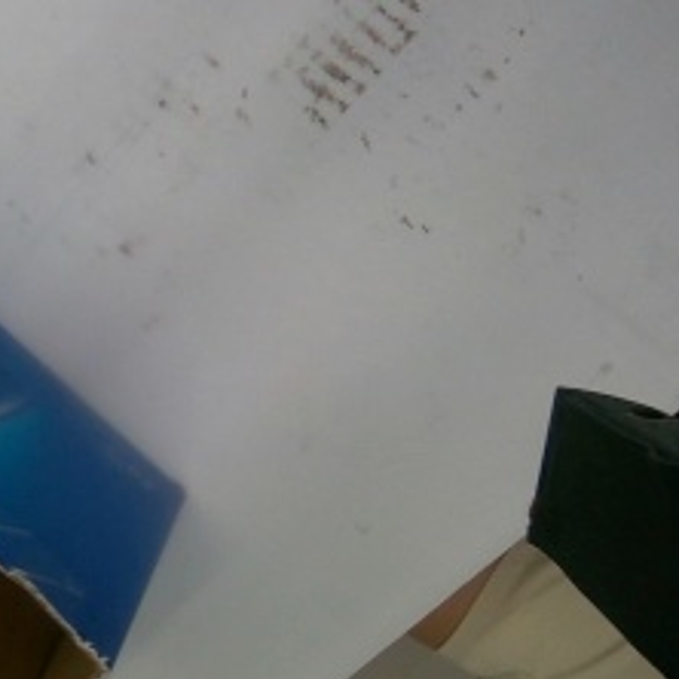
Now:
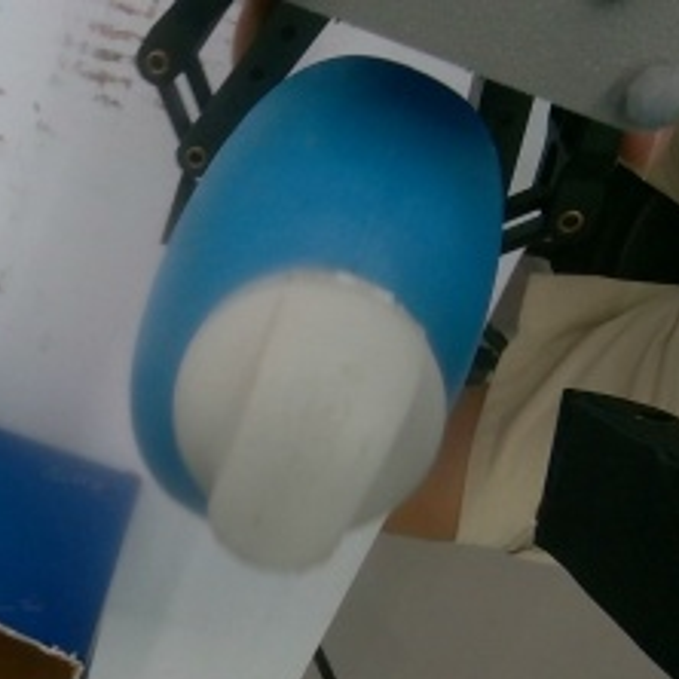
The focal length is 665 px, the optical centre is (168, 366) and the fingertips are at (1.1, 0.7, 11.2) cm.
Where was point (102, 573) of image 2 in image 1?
[138, 579]
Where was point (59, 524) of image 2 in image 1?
[109, 510]
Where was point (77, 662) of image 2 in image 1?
[105, 667]
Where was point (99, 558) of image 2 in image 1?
[137, 561]
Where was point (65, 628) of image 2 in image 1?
[99, 625]
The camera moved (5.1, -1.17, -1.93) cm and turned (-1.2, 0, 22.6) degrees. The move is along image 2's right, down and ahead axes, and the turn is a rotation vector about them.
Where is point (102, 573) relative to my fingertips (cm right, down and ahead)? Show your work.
Same point in image 1: (138, 579)
Lens distortion: small
Without the rotation = (138, 579) rotated by (1.2, 0, -22.6) degrees = (219, 559)
Shift in x = 219 − 102 = 117 px
Pixels from centre = 219 − 168 = 51 px
Depth = (focal length × move right − pixels from centre × move ahead) ÷ shift = (665 × 5.1 − 51 × (-1.93)) ÷ 117 = (3391.5 − (-98.43)) ÷ 117 = 3489.93 ÷ 117 = 29.8 cm
Right of the camera = (x − centre x) × depth ÷ focal length = (102 − 168) × 29.8 ÷ 665 = -3.0 cm
Down from the camera = (y − centre y) × depth ÷ focal length = (573 − 366) × 29.8 ÷ 665 = 9.3 cm
Offset = (right, down, depth) − fingertips = (-3.0, 9.3, 29.8) − (1.1, 0.7, 11.2) = (-4.1, 8.6, 18.6) cm
Between the fingers? no
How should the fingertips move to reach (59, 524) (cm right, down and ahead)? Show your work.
Same point in image 1: (109, 510)
Lens distortion: small
Without the rotation = (109, 510) rotated by (1.2, 0, -22.6) degrees = (166, 507)
Shift in x = 166 − 59 = 107 px
Pixels from centre = 166 − 168 = -2 px
Depth = (focal length × move right − pixels from centre × move ahead) ÷ shift = (665 × 5.1 − (-2) × (-1.93)) ÷ 107 = (3391.5 − 3.86) ÷ 107 = 3387.64 ÷ 107 = 31.7 cm
Right of the camera = (x − centre x) × depth ÷ focal length = (59 − 168) × 31.7 ÷ 665 = -5.2 cm
Down from the camera = (y − centre y) × depth ÷ focal length = (524 − 366) × 31.7 ÷ 665 = 7.5 cm
Offset = (right, down, depth) − fingertips = (-5.2, 7.5, 31.7) − (1.1, 0.7, 11.2) = (-6.3, 6.8, 20.5) cm
Between the fingers? no
